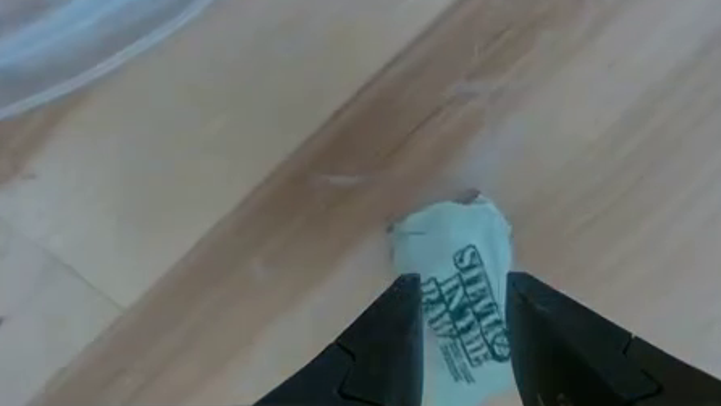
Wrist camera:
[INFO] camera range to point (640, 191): 12.1 cm.
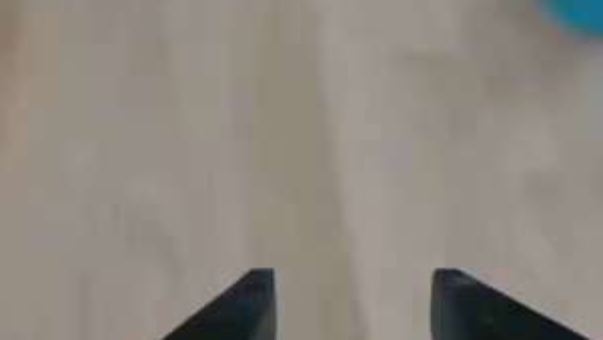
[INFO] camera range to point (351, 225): 28.7 cm.
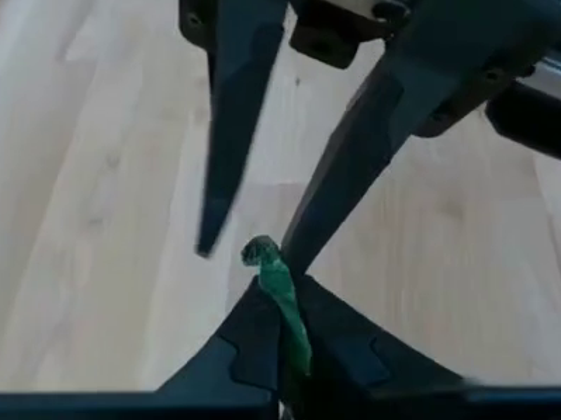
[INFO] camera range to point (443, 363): 24.0 cm.
